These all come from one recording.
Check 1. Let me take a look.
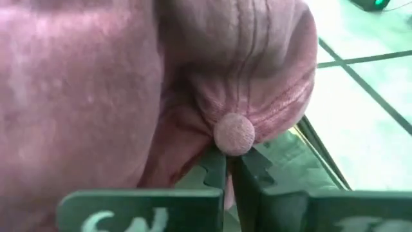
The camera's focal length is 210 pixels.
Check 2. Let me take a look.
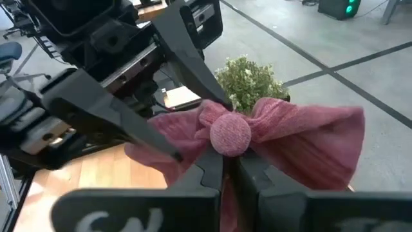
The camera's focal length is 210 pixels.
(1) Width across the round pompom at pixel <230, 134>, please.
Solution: 18 millimeters.
